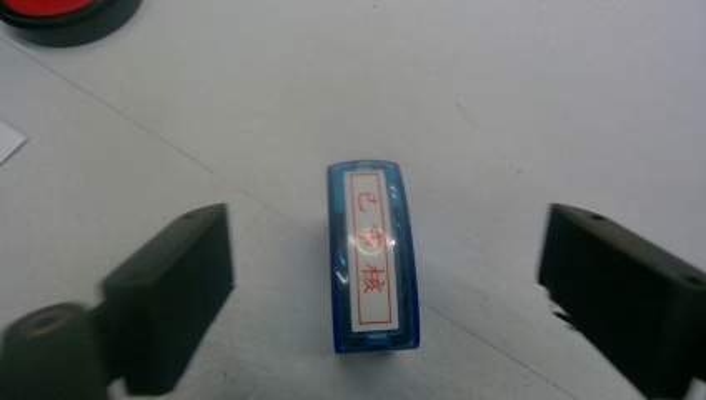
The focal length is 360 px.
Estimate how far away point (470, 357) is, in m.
0.127
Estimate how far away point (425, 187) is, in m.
0.151
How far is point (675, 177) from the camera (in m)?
0.154
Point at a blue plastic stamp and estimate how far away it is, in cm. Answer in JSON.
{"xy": [373, 274], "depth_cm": 8.0}
